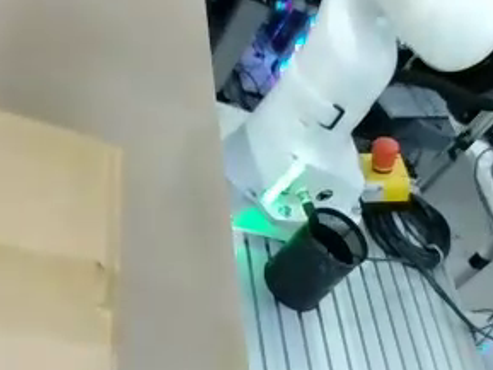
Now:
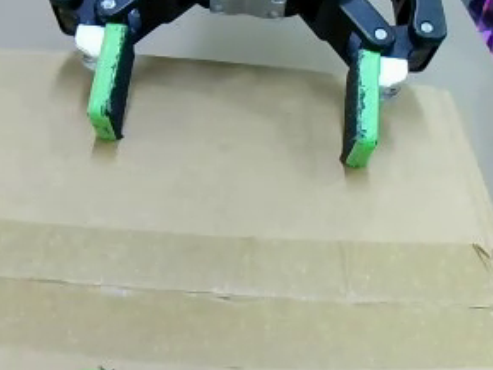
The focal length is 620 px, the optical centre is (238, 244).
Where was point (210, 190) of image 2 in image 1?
out of view
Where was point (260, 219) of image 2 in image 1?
out of view
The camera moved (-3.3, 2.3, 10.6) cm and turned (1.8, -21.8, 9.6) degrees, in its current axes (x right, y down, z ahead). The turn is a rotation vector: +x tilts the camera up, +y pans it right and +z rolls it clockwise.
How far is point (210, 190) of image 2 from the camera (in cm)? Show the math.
In image 1: out of view, so can't triangulate
Depth ≈ 21.1 cm
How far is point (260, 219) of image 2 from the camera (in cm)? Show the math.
In image 1: out of view, so can't triangulate
Depth ≈ 20.4 cm
